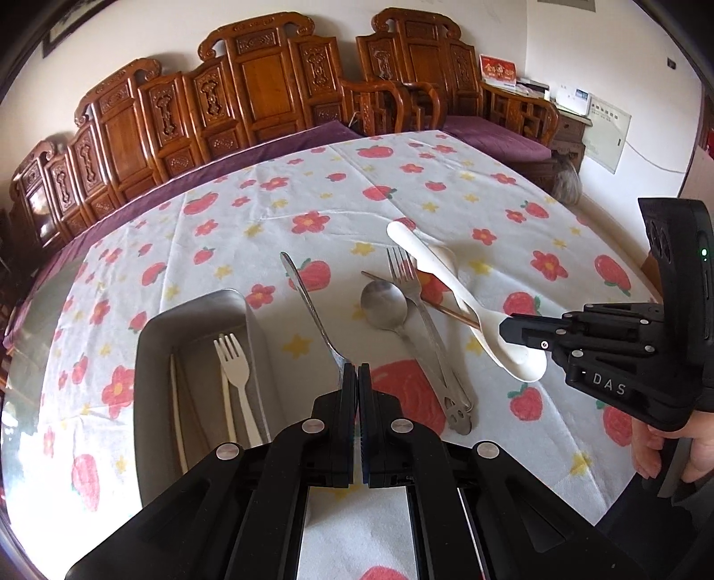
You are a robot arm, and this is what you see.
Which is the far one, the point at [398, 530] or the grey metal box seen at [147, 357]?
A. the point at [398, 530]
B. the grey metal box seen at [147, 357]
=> B. the grey metal box seen at [147, 357]
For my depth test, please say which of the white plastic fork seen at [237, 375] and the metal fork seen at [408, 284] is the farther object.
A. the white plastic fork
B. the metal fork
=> B. the metal fork
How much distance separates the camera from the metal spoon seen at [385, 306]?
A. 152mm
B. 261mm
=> B. 261mm
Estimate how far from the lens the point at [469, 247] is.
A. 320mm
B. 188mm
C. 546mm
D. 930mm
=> A. 320mm
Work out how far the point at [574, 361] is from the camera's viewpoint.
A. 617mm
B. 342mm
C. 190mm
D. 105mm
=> D. 105mm
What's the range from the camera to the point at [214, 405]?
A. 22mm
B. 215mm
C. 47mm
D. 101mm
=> B. 215mm
